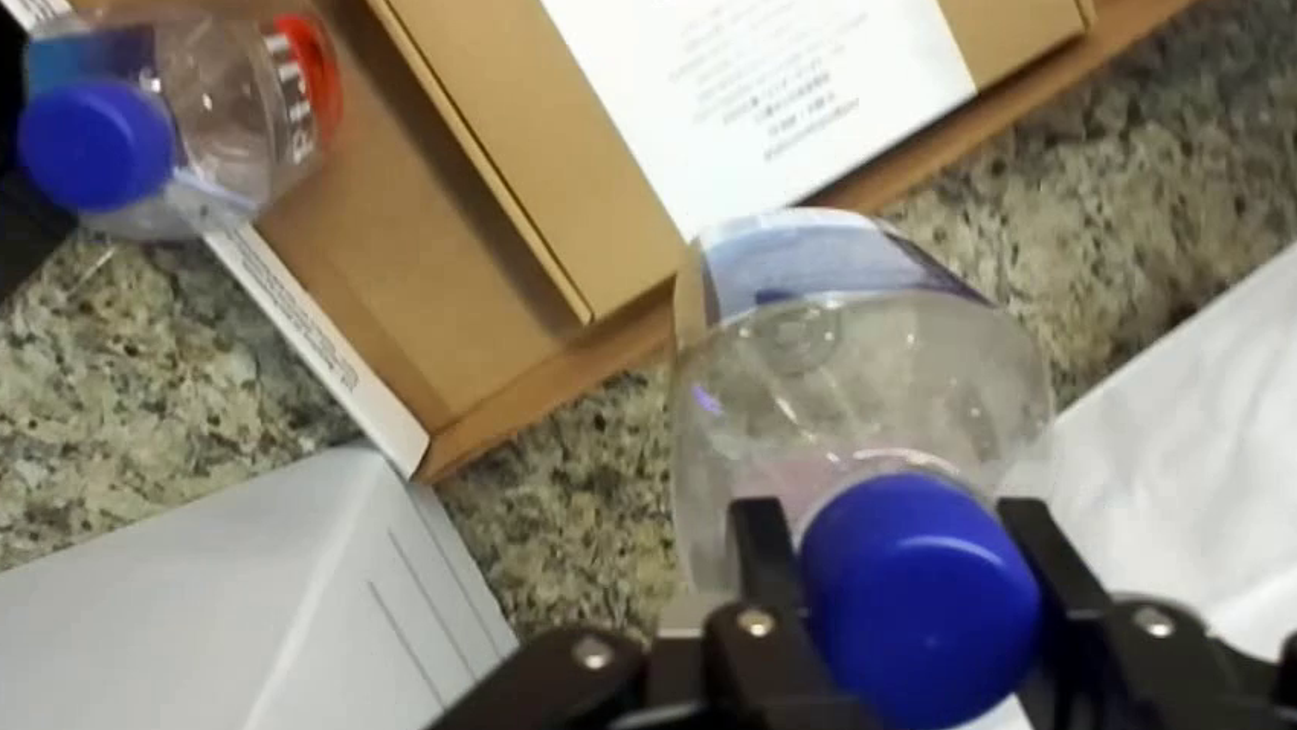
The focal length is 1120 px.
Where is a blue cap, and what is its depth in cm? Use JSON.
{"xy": [922, 588], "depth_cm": 14.0}
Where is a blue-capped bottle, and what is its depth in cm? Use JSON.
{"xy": [861, 377], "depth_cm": 17.9}
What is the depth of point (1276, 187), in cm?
50.5
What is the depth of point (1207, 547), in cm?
37.1
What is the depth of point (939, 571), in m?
0.139
